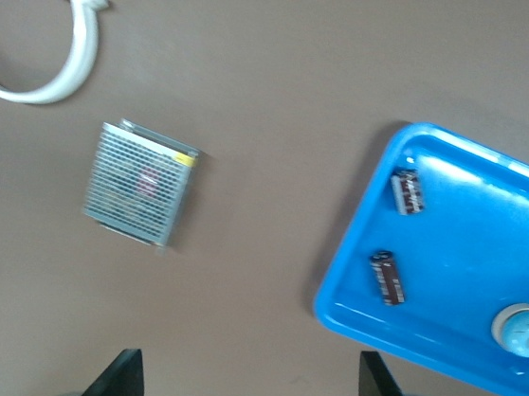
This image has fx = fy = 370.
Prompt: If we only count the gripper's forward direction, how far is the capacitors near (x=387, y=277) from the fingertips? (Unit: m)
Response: About 0.265m.

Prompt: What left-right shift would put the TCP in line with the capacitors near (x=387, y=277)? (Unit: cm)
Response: It's 14.2cm to the right.

